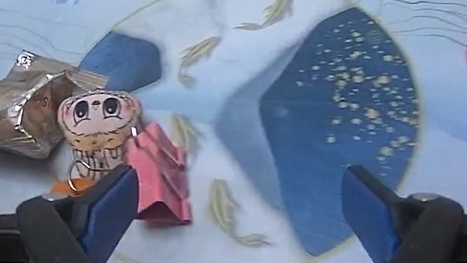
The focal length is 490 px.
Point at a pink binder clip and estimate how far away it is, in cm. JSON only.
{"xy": [158, 177], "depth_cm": 24.9}
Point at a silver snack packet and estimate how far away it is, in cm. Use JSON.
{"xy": [21, 107], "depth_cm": 27.5}
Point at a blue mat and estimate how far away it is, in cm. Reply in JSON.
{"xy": [338, 99], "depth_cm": 30.7}
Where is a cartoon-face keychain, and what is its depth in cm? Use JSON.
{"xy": [98, 122], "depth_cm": 27.8}
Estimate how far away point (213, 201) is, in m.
0.269
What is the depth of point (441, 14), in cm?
34.8
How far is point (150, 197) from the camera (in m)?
0.241
